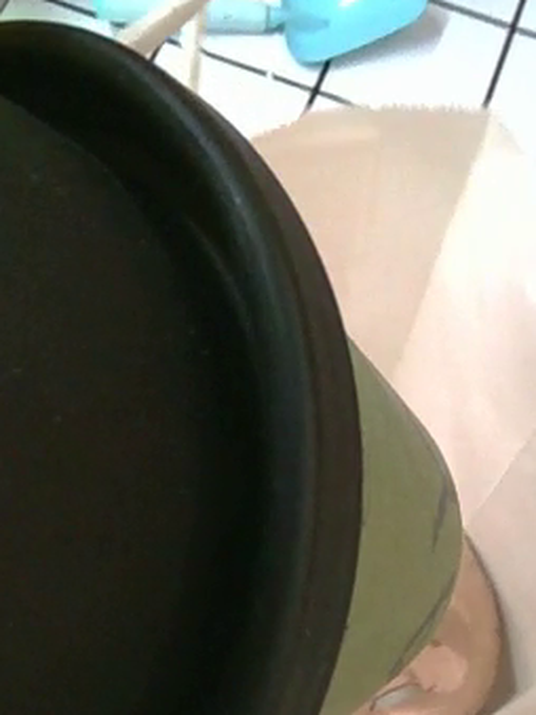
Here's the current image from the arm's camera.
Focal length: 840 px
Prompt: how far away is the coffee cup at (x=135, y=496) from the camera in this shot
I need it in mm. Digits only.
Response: 54

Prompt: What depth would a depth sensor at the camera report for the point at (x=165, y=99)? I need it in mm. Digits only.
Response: 68

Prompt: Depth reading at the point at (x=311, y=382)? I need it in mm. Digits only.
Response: 58

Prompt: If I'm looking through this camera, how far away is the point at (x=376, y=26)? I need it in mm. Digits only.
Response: 535

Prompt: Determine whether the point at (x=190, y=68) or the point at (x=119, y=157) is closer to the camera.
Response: point at (x=119, y=157)

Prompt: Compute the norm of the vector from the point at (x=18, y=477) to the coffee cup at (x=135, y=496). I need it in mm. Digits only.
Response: 9

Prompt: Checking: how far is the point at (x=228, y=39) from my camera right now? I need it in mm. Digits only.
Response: 544

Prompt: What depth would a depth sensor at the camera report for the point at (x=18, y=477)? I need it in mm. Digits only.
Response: 48

